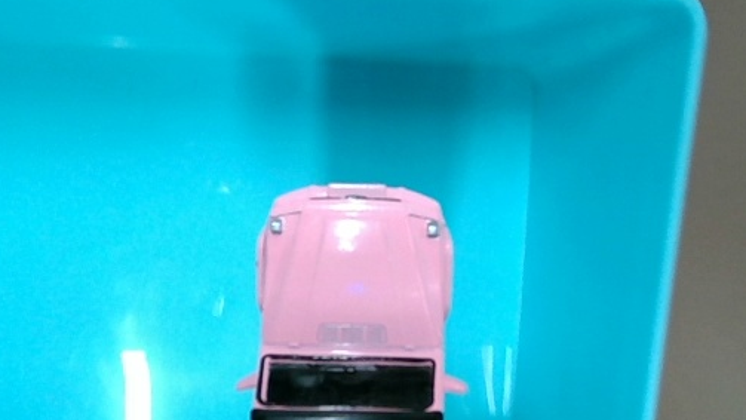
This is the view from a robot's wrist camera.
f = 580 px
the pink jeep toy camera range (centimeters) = 15
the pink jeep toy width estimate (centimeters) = 5
